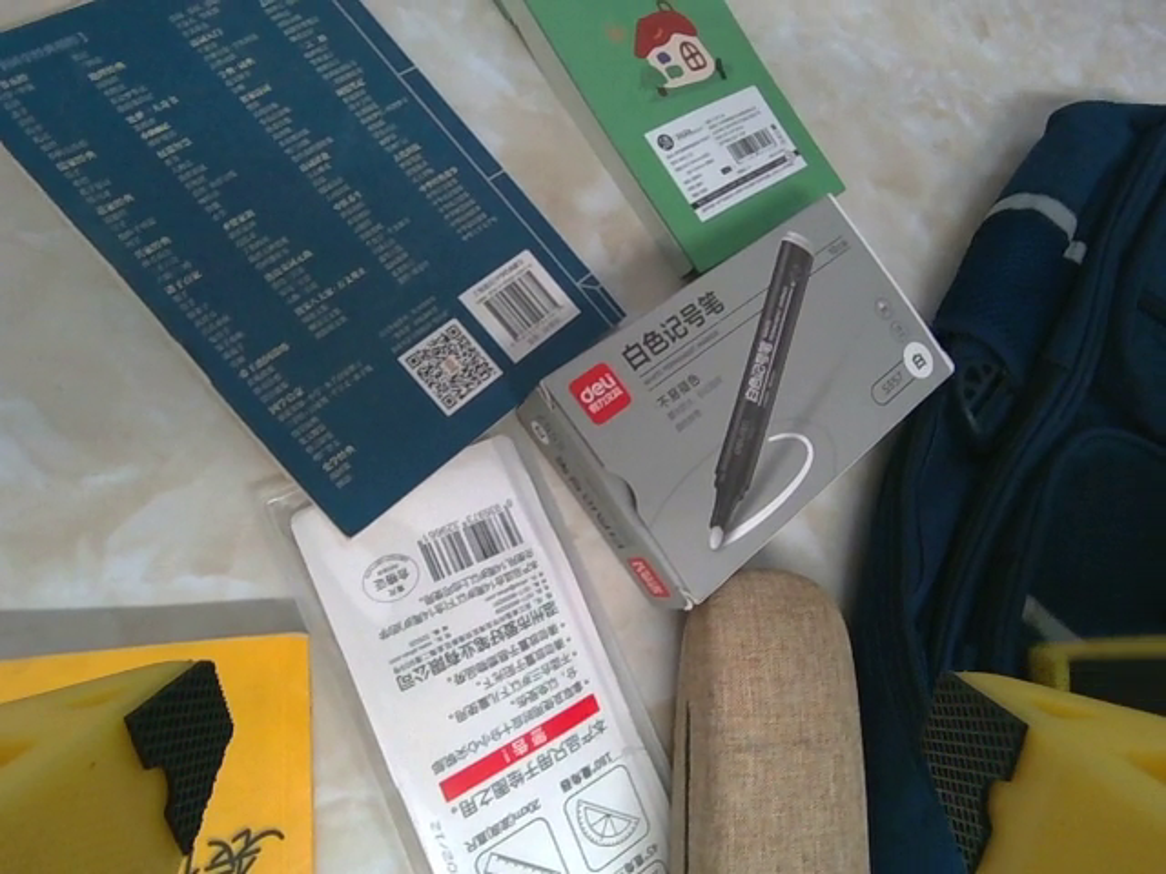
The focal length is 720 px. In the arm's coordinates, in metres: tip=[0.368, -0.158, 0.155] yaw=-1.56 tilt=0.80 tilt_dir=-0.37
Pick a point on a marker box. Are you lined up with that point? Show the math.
Marker box: pixel (633, 419)
Spot straight below the gripper: (415, 667)
Offset right in the picture ≈ 0.059 m
Offset up in the picture ≈ 0.076 m
Picture right, in the arm's axes = (cos(yaw), sin(yaw)) = (cos(-1.56), sin(-1.56)) = (0.011, -1.000)
Picture up, in the arm's axes = (-sin(yaw), cos(yaw)) = (1.000, 0.011)
Move = offset right × picture right + offset up × picture up = 0.059 × (0.011, -1.000) + 0.076 × (1.000, 0.011) = (0.077, -0.058) m
Target = tip + move = (0.368, -0.158) + (0.077, -0.058) = (0.445, -0.216) m
Distance to move = √(0.077² + (-0.058)²) = 0.096 m
Lined up (within 0.02 m)? 0.096 ≥ 0.02, so no
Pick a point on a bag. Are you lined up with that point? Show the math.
Bag: pixel (1022, 499)
Spot straight below the gripper: (415, 667)
Offset right in the picture ≈ 0.223 m
Offset up in the picture ≈ 0.062 m
Picture right, in the arm's axes = (cos(yaw), sin(yaw)) = (cos(-1.56), sin(-1.56)) = (0.011, -1.000)
Picture up, in the arm's axes = (-sin(yaw), cos(yaw)) = (1.000, 0.011)
Move = offset right × picture right + offset up × picture up = 0.223 × (0.011, -1.000) + 0.062 × (1.000, 0.011) = (0.064, -0.222) m
Target = tip + move = (0.368, -0.158) + (0.064, -0.222) = (0.432, -0.380) m
Distance to move = √(0.064² + (-0.222)²) = 0.231 m
Lined up (within 0.02 m)? 0.231 ≥ 0.02, so no
